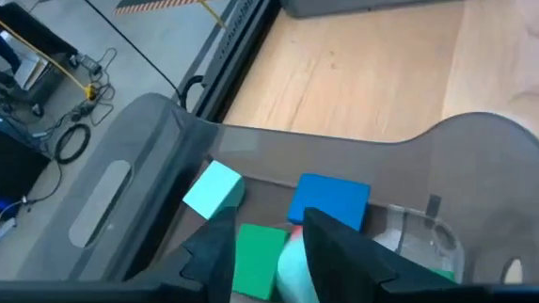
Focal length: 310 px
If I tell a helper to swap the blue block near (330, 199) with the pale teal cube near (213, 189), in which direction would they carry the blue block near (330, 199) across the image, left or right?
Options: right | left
left
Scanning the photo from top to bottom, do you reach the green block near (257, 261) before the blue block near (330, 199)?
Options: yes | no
no
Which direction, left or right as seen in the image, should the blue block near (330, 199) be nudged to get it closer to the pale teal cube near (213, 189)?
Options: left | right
left
